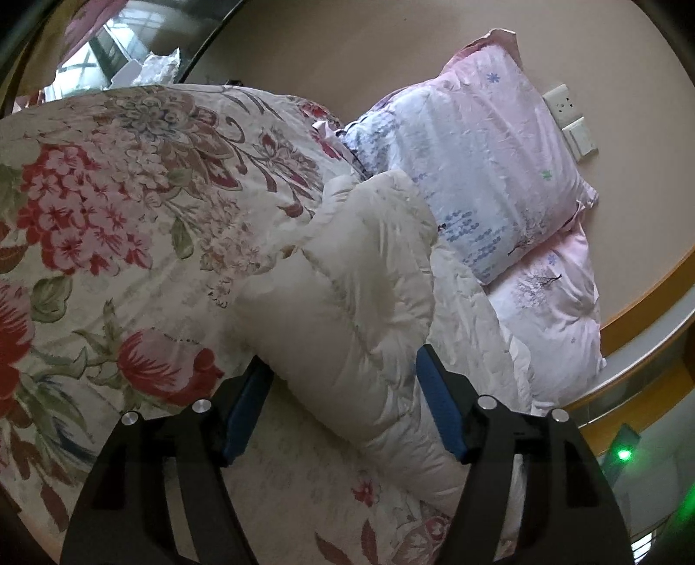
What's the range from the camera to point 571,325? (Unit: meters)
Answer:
Somewhere near 0.457 meters.
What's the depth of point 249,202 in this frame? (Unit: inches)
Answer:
That's 6.6 inches.
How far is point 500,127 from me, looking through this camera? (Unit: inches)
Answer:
It's 13.4 inches away.
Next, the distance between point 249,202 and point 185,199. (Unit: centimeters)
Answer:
I get 5.1 centimeters.
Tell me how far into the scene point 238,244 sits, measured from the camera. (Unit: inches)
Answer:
Depth: 5.6 inches.
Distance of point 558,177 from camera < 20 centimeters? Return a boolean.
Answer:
false
